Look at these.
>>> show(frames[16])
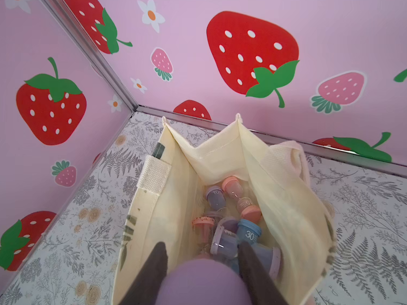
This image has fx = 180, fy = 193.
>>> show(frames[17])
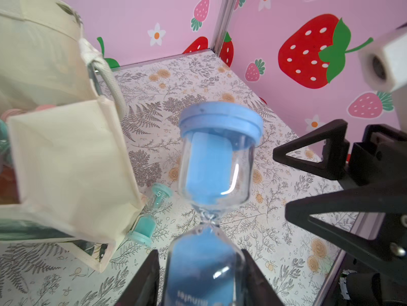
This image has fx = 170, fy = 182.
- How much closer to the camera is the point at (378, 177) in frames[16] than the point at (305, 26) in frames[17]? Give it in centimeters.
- 12.1cm
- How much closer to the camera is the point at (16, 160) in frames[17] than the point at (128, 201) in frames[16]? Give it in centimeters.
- 40.8cm
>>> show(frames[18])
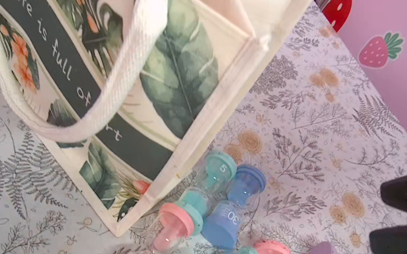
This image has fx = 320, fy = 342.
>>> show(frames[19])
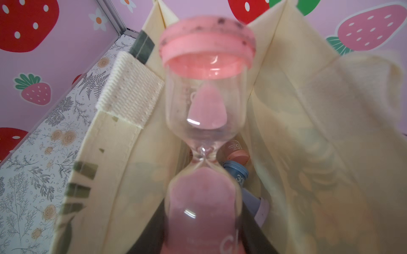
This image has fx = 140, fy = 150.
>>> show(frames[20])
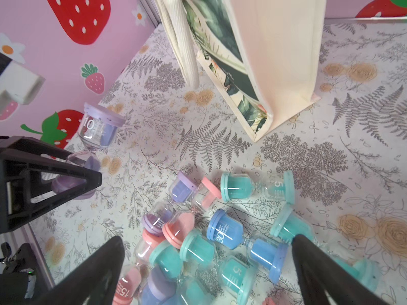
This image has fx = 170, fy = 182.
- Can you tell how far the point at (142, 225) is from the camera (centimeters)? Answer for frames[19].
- around 11.0cm
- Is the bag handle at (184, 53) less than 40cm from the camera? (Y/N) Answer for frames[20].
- Y
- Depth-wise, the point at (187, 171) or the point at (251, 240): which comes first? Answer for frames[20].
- the point at (251, 240)
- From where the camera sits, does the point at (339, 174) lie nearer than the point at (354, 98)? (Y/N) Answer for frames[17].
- Y
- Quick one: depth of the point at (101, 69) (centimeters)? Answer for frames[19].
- around 45.3cm
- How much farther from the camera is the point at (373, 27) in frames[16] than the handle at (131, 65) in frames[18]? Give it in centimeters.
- 6.4cm
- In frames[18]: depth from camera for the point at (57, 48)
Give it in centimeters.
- around 27.7cm
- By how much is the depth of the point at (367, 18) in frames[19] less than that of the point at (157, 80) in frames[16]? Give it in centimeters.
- 34.4cm
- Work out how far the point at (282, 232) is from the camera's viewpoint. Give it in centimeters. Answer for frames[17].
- around 37.7cm
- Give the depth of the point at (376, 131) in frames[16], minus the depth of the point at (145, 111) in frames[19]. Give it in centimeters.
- 24.4cm
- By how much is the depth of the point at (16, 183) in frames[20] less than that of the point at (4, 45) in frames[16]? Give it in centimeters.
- 26.9cm
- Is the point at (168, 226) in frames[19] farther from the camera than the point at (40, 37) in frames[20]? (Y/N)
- N
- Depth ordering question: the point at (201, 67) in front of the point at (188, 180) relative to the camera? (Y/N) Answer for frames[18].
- Y
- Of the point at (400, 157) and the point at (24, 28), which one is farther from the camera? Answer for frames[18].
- the point at (400, 157)
